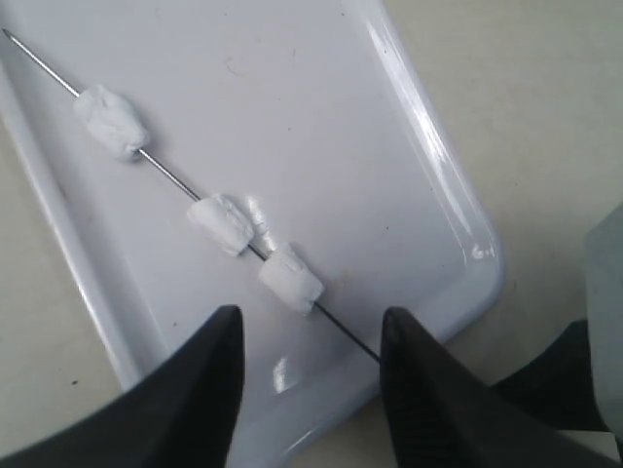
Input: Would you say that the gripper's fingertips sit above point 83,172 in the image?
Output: No.
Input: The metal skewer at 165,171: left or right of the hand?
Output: Relative to the end effector, the metal skewer at 165,171 falls on the left.
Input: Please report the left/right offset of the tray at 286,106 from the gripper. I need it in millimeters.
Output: The side-to-side move that centers the gripper on the tray at 286,106 is 13 mm to the left.
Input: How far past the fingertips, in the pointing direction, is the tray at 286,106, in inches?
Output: Along where the gripper points, the separation between its tips and the tray at 286,106 is 5.2 in.
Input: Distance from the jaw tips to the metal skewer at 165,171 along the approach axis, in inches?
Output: Ignoring sideways offset, the metal skewer at 165,171 is ahead of the fingertips along the tool axis by 3.4 in.
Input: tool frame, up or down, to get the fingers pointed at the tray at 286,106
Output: In the gripper frame, pointing straight at the tray at 286,106 requires the gripper to move up.
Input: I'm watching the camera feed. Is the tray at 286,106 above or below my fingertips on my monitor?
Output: In the picture, the tray at 286,106 is above the fingertips.
